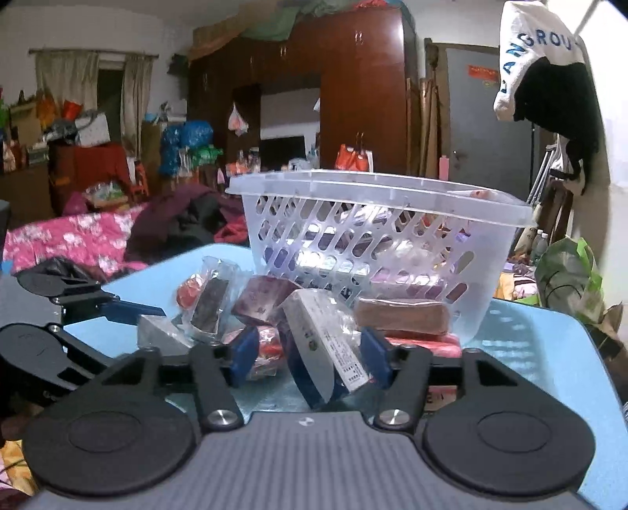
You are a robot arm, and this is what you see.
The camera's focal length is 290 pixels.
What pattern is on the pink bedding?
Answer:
White floral print
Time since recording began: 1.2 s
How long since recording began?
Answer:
It has been 1.2 s since recording began.
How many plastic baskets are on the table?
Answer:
There is one plastic basket on the table.
Please report the distance between the lens and the white-and-blue packet @ (326, 345). Give it in cm.
Answer:
12 cm
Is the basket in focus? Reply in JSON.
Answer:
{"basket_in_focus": true}
